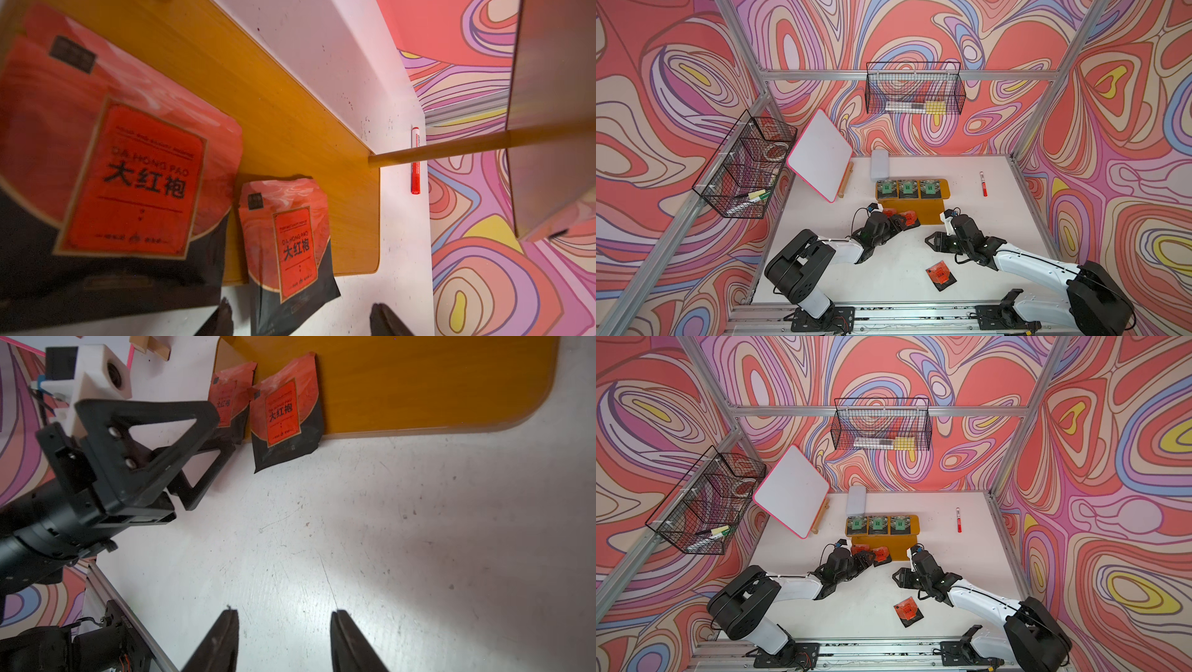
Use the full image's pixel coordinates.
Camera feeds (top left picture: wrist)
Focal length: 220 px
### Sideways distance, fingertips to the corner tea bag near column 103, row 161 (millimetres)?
left by 67 mm

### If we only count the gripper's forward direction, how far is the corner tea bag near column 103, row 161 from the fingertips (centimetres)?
roughly 0.9 cm

